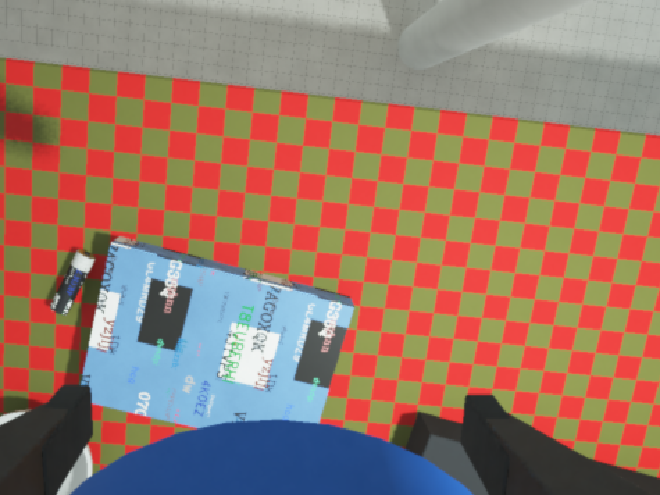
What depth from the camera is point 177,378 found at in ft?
1.503

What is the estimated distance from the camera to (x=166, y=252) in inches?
17.88

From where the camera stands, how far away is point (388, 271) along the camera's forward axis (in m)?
0.485

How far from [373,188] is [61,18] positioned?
39.44 inches

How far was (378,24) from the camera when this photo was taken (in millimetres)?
1255

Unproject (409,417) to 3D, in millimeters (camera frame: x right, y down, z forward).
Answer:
(65, 141, 509)

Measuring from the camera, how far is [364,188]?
18.54 inches

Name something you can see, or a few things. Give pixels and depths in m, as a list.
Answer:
- battery (72,281): 0.451 m
- book (210,339): 0.455 m

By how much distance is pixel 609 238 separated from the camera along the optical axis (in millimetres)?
494

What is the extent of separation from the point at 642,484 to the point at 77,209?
0.499m

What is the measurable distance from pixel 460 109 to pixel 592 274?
33.81 inches

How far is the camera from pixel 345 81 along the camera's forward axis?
1.270 m

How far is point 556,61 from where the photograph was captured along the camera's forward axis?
1299 millimetres

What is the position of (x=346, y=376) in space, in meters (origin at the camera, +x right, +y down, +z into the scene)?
(0.013, 0.104, 0.498)
